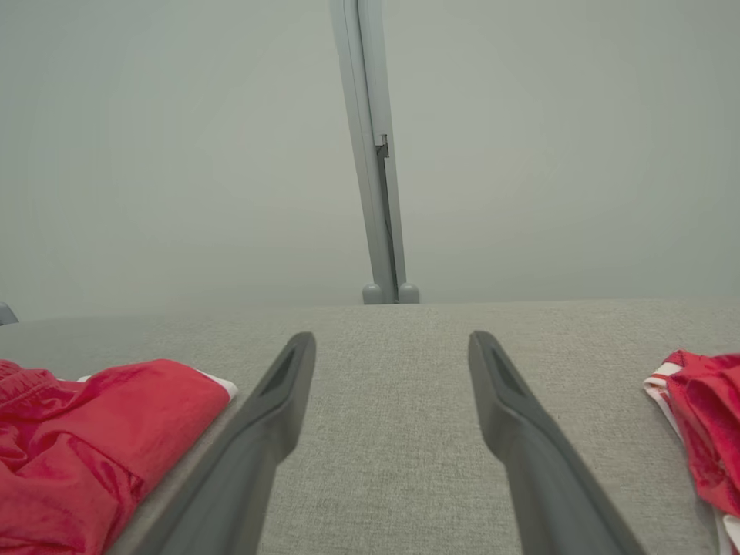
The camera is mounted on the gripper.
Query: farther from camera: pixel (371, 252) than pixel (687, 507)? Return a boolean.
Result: true
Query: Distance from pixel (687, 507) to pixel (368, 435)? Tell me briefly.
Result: 16.9 centimetres or so.
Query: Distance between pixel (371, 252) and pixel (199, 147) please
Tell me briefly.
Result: Roughly 36.3 centimetres in a straight line.
